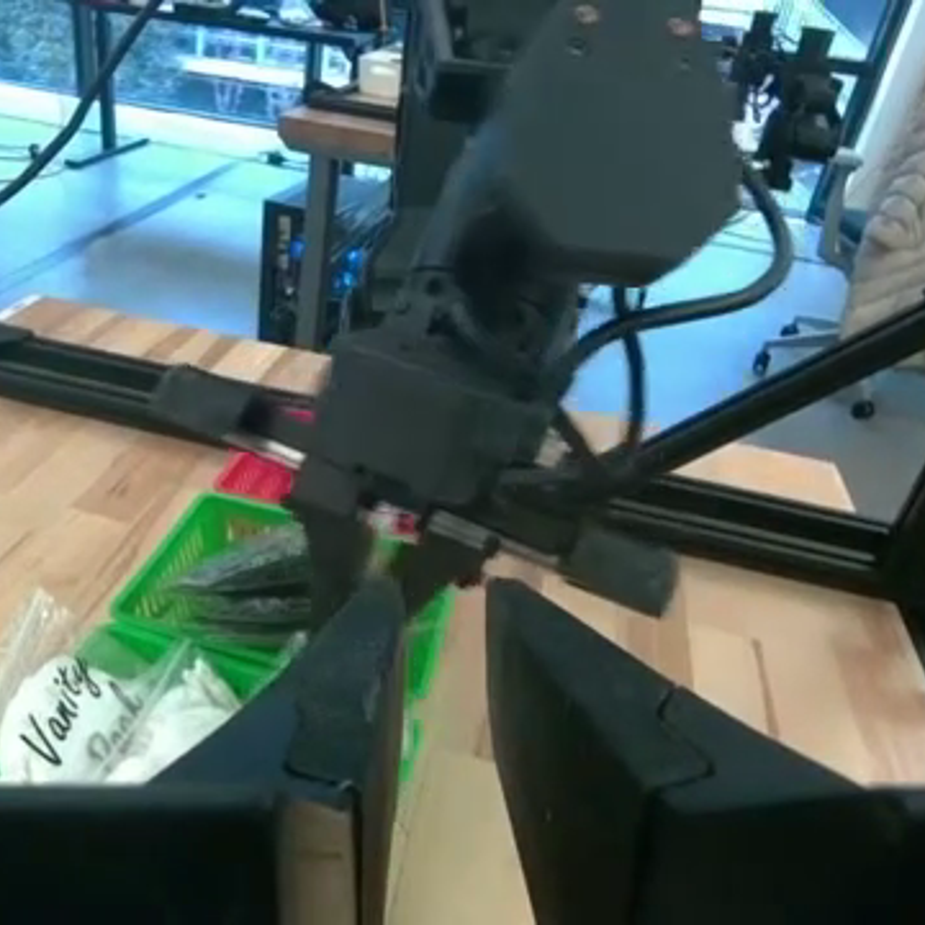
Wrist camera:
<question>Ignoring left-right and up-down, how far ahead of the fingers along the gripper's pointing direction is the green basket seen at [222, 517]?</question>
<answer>About 0.338 m.</answer>
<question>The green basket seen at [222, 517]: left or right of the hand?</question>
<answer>Left.</answer>
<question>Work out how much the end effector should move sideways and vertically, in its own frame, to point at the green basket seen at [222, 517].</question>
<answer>Left: 0.100 m, down: 0.131 m.</answer>
